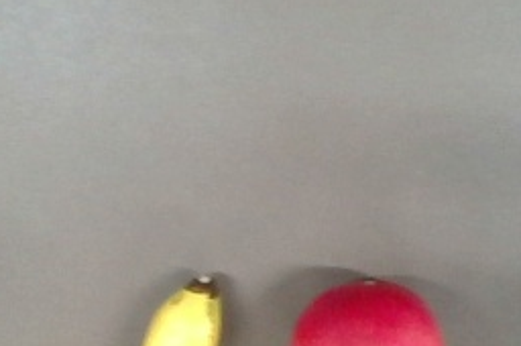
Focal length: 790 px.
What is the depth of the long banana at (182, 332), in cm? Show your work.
True size ≈ 3.4 cm
Opposite edges: (151, 323), (217, 343)
Size in the image = √((217 - 151)² + (343 - 323)²) = 69 px
Depth = focal length × true size / size in the image = 790 × 3.4 / 69 = 38.9 cm
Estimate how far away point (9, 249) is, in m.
0.414
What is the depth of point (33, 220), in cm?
40.9
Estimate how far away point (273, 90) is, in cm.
38.6
